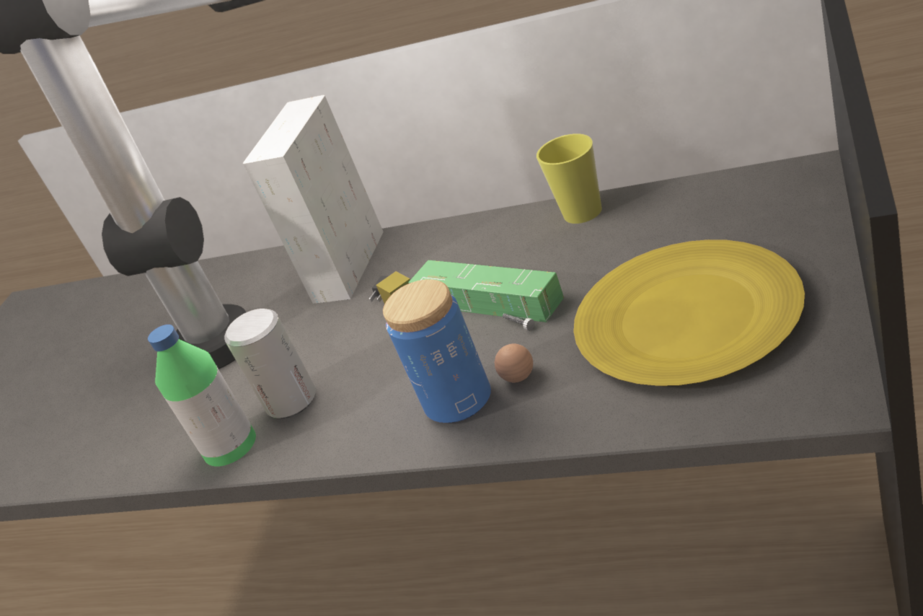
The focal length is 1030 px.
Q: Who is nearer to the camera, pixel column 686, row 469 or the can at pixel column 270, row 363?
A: The can at pixel column 270, row 363 is closer to the camera.
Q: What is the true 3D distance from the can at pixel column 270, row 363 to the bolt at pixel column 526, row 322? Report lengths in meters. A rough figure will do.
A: It's about 0.3 meters.
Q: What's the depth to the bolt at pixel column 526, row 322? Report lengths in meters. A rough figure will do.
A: Looks like 1.2 meters.
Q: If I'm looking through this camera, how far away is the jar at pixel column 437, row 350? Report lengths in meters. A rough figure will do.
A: 1.1 meters, roughly.
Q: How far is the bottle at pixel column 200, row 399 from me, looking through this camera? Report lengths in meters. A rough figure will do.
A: It's about 1.1 meters away.
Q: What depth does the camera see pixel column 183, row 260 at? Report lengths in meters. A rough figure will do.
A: 1.3 meters from the camera.
